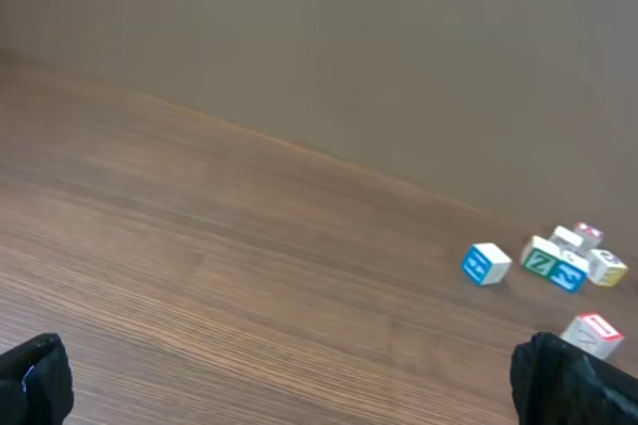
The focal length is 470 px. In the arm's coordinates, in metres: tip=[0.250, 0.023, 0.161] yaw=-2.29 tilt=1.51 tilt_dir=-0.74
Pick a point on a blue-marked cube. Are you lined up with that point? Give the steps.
Blue-marked cube: at (487, 263)
Where the gripper would land if lowered straight down: below the image
Gap right in the image ≈ 0.242 m
Gap up in the image ≈ 0.305 m
Image right, in the arm's axes = (cos(yaw), sin(yaw)) = (cos(-2.29), sin(-2.29)) = (-0.659, -0.752)
Image up, in the arm's axes = (-sin(yaw), cos(yaw)) = (0.752, -0.659)
Move = gap right × image right + gap up × image up = 0.242 × (-0.659, -0.752) + 0.305 × (0.752, -0.659) = (0.070, -0.383) m
Goal = tip + move = (0.250, 0.023) + (0.070, -0.383) = (0.320, -0.360) m
Length of the move = √(0.070² + (-0.383)²) = 0.389 m
Lined up (within 0.02 m)? 0.389 ≥ 0.02, so no
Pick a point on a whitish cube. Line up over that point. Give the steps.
Whitish cube: at (590, 334)
Where the gripper would land if lowered straight down: below the image
Gap right in the image ≈ 0.314 m
Gap up in the image ≈ 0.229 m
Image right, in the arm's axes = (cos(yaw), sin(yaw)) = (cos(-2.29), sin(-2.29)) = (-0.659, -0.752)
Image up, in the arm's axes = (-sin(yaw), cos(yaw)) = (0.752, -0.659)
Move = gap right × image right + gap up × image up = 0.314 × (-0.659, -0.752) + 0.229 × (0.752, -0.659) = (-0.035, -0.387) m
Goal = tip + move = (0.250, 0.023) + (-0.035, -0.387) = (0.215, -0.364) m
Length of the move = √((-0.035)² + (-0.387)²) = 0.389 m
Lined up before moving (within 0.02 m)? 0.389 ≥ 0.02, so no
